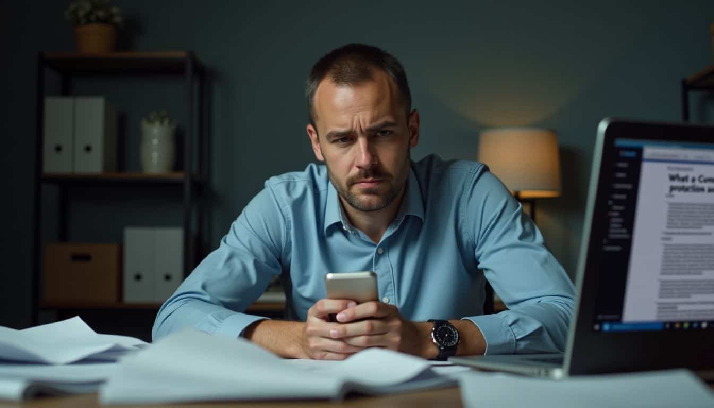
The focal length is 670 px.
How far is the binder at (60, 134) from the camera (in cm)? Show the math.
Edges: (59, 96), (57, 173)
True span ~ 34.8 cm
Span in pixels = sqrt((59 - 57)**2 + (173 - 96)**2) = 77 px
Distance from the camera = focal length * true span / span in pixels = 670 * 34.8 / 77 = 302.8 cm
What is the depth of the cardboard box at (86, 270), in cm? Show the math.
Edges: (41, 274), (120, 274)
True span ~ 35.1 cm
Span in pixels = 120 - 41 = 79 px
Distance from the camera = focal length * true span / span in pixels = 670 * 35.1 / 79 = 297.7 cm
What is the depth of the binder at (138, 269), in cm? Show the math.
Edges: (138, 227), (138, 304)
True span ~ 34.3 cm
Span in pixels = 304 - 227 = 77 px
Distance from the camera = focal length * true span / span in pixels = 670 * 34.3 / 77 = 298.5 cm
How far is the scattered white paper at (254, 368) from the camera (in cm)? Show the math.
Edges: (101, 386), (451, 377)
True span ~ 33.4 cm
Span in pixels = sqrt((451 - 101)**2 + (386 - 377)**2) = 350 px
Distance from the camera = focal length * true span / span in pixels = 670 * 33.4 / 350 = 63.9 cm
